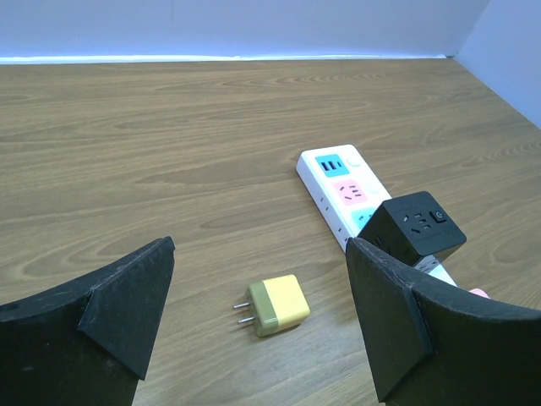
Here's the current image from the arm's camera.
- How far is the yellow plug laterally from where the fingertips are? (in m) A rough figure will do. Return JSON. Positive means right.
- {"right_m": 0.01}
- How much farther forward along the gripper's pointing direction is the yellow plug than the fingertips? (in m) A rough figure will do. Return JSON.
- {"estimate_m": 0.03}
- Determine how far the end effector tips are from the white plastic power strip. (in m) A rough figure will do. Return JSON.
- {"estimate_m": 0.24}
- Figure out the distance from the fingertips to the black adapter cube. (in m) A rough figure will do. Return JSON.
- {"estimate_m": 0.17}
